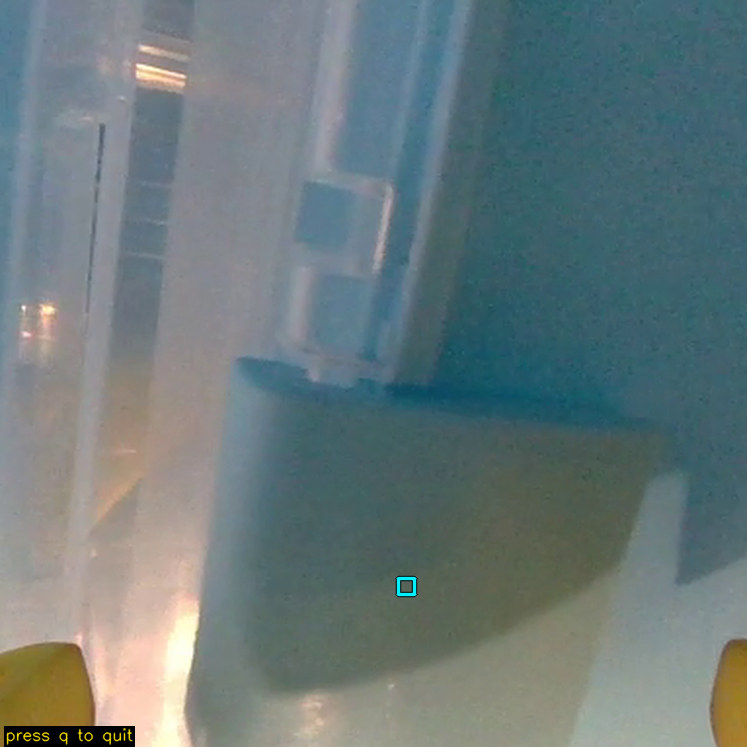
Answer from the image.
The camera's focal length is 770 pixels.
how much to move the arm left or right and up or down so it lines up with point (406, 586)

1 mm right and 18 mm up should do it.

